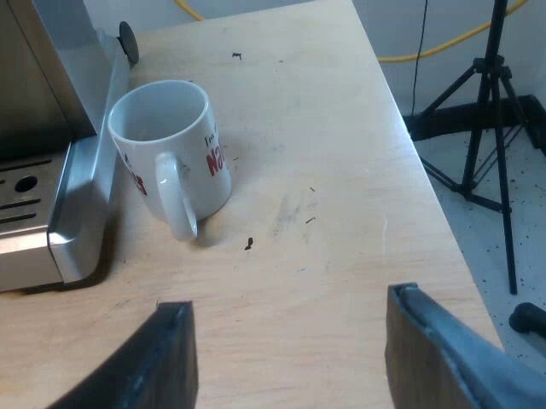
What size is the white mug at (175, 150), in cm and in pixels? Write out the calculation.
True span ≈ 12.3 cm
Edges: (145, 84), (206, 216)
Span in pixels = √((206 − 145)² + (216 − 84)²) = 145 px
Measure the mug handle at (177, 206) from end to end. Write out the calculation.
True span ≈ 7.0 cm
Edges: (161, 153), (187, 239)
Span in pixels = √((187 − 161)² + (239 − 153)²) = 90 px
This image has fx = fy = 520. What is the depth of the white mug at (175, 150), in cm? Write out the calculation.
Depth = focal length × true span ÷ span in pixels = 520 × 12.3 ÷ 145 = 44.1 cm
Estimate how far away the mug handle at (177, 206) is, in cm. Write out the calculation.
Depth = focal length × true span ÷ span in pixels = 520 × 7.0 ÷ 90 = 40.4 cm
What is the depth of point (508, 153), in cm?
153.2
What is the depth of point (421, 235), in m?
0.419
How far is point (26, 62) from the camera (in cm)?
41.7
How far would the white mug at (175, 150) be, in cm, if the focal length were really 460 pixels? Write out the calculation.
Depth = focal length × true span ÷ span in pixels = 460 × 12.3 ÷ 145 = 39.0 cm
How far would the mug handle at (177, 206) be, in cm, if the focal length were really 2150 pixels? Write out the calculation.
Depth = focal length × true span ÷ span in pixels = 2150 × 7.0 ÷ 90 = 167.2 cm
